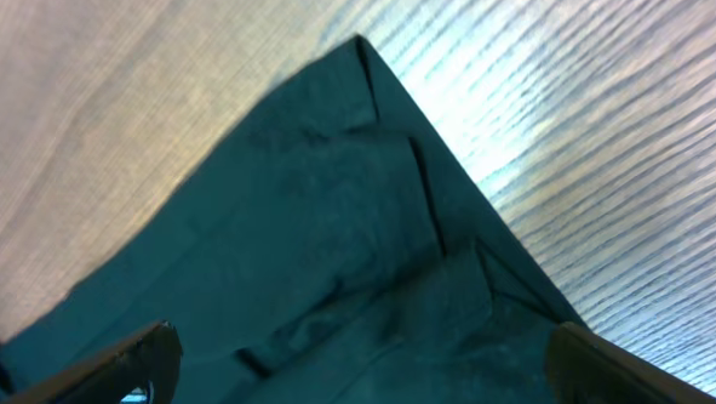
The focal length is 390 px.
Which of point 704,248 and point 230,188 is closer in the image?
point 704,248

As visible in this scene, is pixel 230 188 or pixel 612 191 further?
pixel 230 188

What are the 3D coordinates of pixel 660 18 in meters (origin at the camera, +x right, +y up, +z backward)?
(0.133, 0.080, -0.168)

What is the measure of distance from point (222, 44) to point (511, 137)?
0.18 m

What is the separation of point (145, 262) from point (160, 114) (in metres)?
0.11

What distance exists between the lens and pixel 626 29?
0.566 feet

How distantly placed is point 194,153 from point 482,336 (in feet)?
0.69

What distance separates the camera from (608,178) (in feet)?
0.60

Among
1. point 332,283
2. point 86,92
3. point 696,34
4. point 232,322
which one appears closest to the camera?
point 696,34

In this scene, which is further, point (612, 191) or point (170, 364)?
point (612, 191)

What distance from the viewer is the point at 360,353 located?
0.24m

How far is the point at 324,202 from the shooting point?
23.3 cm

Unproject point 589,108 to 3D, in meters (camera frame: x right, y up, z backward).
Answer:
(0.109, 0.044, -0.181)

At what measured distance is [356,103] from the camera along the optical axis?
219 millimetres

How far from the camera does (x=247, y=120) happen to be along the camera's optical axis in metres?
0.24

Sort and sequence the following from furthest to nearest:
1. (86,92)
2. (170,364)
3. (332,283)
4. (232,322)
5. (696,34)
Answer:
(86,92) → (232,322) → (332,283) → (696,34) → (170,364)

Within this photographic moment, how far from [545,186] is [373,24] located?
0.404ft

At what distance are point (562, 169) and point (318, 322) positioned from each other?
16.3 centimetres

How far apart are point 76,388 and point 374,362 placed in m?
0.19

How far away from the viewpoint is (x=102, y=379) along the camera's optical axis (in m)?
0.07

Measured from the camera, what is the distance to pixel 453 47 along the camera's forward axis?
0.20 metres

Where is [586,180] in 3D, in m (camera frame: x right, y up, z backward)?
(0.109, 0.010, -0.185)

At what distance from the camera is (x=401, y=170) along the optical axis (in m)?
0.21
